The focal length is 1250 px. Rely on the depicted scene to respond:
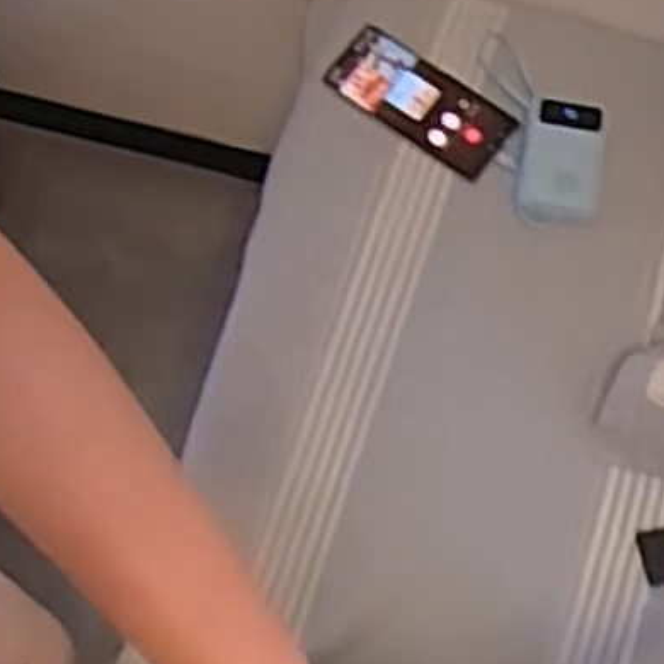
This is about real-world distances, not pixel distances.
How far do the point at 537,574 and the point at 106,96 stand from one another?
74.7 centimetres

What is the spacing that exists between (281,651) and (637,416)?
56.0 centimetres

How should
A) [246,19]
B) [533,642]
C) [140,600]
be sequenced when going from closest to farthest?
[140,600] < [533,642] < [246,19]

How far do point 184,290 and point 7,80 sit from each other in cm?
35.0

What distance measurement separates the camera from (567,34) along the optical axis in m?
1.072

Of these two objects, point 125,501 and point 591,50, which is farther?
point 591,50

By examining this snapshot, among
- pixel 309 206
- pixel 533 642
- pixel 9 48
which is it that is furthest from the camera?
pixel 9 48

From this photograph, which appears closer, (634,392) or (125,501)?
(125,501)

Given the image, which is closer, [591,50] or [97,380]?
[97,380]

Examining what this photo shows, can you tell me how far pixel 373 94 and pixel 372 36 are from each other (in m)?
0.051

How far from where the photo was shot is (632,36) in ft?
3.497

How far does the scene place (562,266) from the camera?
101.7 centimetres

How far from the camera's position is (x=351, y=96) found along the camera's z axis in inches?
41.10

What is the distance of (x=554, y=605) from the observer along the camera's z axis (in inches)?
35.87

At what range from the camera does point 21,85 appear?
1391 mm

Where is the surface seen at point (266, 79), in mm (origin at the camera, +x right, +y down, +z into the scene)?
(-66, -255, 1248)

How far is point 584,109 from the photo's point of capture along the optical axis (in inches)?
40.42

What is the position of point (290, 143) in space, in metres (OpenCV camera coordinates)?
(-0.035, -0.159, 1.047)

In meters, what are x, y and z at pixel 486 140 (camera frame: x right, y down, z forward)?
(0.128, -0.160, 1.037)

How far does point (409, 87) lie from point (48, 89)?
516 millimetres

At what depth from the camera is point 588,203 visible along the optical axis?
100.9cm

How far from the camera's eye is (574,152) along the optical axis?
102.0cm

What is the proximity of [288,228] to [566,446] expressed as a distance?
0.281 metres
